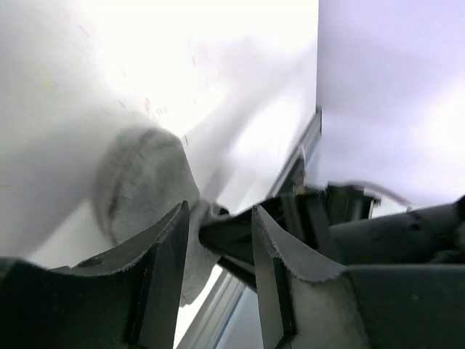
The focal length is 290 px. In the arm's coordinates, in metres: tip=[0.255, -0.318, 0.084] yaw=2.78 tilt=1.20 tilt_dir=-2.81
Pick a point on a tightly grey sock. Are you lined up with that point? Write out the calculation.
Tightly grey sock: pixel (144, 176)
Spot straight below the gripper: (121, 190)
Error right in the image ~ 0.021 m
Error up in the image ~ 0.005 m
Image right, in the arm's axes = (cos(yaw), sin(yaw)) = (cos(2.78), sin(2.78)) = (-0.935, 0.354)
Image up, in the arm's axes = (-sin(yaw), cos(yaw)) = (-0.354, -0.935)
Move = error right * image right + error up * image up = 0.021 * (-0.935, 0.354) + 0.005 * (-0.354, -0.935) = (-0.021, 0.003) m
Goal = tip + move = (0.255, -0.318) + (-0.021, 0.003) = (0.234, -0.315) m
Length of the move = sqrt((-0.021)**2 + 0.003**2) = 0.021 m
Lined up (within 0.02 m)? 0.021 >= 0.02, so no
